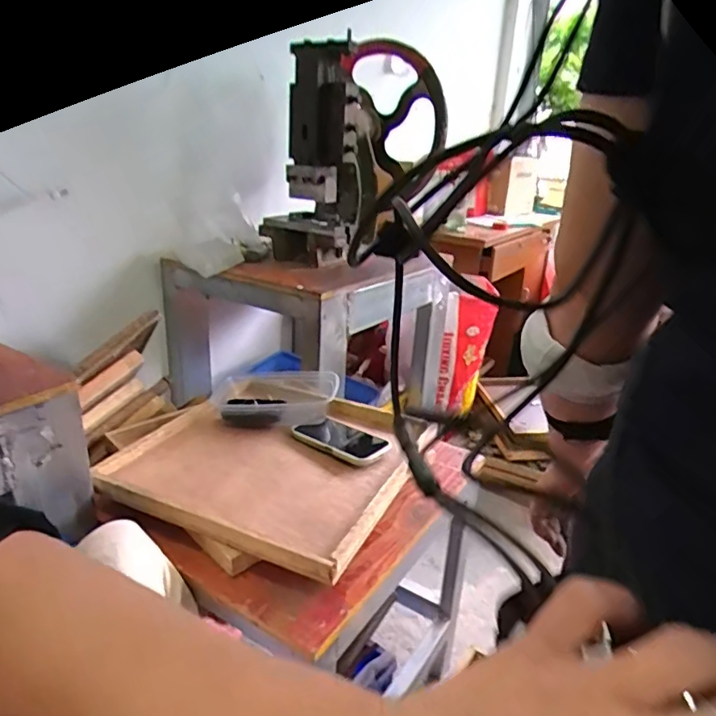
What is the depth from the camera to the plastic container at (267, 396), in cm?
100.6
